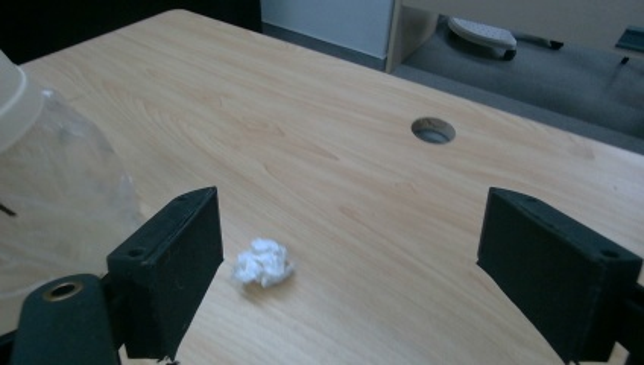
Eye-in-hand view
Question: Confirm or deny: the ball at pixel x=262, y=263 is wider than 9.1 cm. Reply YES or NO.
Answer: NO

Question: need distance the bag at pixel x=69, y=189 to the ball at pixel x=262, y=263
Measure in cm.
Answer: approximately 13.0 cm

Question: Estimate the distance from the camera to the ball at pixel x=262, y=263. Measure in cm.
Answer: approximately 23.2 cm

